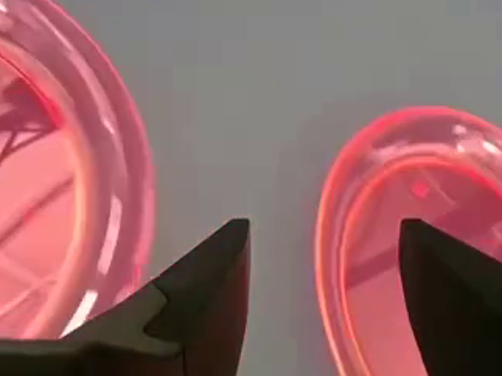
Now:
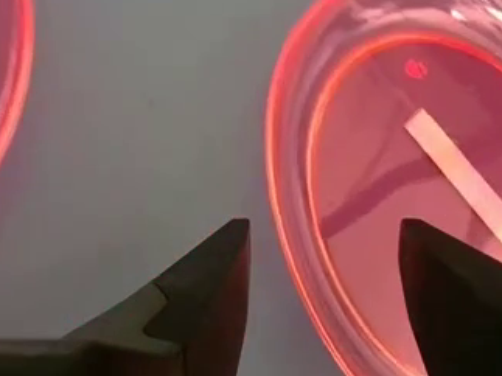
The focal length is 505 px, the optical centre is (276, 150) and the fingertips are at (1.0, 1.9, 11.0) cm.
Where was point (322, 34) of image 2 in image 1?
[357, 160]
